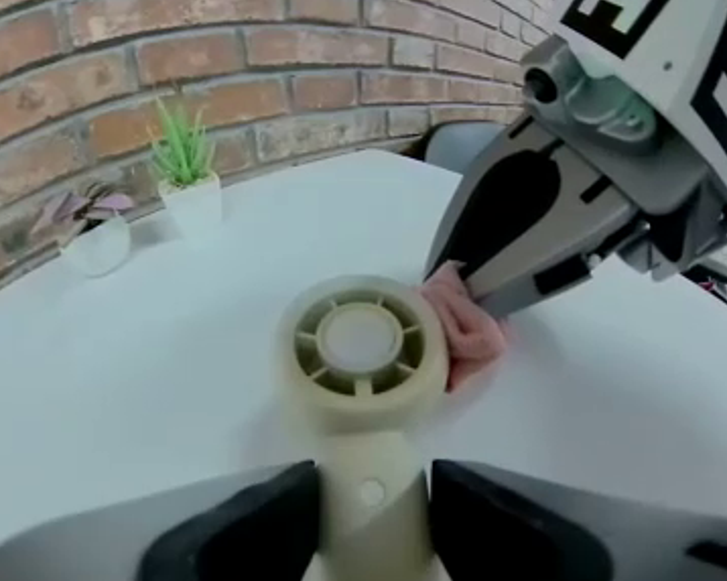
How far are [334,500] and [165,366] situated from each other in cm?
12.7

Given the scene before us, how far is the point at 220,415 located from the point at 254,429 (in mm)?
20

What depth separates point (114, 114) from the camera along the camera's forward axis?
0.239 meters

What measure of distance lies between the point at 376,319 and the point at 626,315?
208 mm

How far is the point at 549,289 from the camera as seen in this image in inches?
4.88

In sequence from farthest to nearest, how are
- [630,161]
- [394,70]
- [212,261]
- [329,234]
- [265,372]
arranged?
1. [394,70]
2. [329,234]
3. [212,261]
4. [265,372]
5. [630,161]

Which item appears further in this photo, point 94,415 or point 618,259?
point 618,259

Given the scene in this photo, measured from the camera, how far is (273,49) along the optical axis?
1.036 ft

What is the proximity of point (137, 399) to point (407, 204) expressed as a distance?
289mm

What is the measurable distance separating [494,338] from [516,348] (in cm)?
6.0

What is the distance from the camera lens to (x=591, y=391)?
14.2 cm

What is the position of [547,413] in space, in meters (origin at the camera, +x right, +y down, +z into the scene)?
(0.094, 0.062, 0.134)

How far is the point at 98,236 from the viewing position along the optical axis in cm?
19.8

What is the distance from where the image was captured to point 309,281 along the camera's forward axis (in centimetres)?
21.4

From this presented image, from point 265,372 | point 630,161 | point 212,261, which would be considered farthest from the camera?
point 212,261

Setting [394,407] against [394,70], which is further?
[394,70]

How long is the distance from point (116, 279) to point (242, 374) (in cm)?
16.7

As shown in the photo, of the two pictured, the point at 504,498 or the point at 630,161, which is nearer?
the point at 504,498

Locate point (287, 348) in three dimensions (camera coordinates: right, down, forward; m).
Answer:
(-0.029, 0.022, 0.113)

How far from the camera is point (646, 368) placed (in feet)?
0.493

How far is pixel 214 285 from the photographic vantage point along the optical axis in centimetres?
21.0

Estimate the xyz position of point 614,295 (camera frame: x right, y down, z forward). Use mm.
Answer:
(204, 1, 207)

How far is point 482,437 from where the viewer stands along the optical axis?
0.126 m
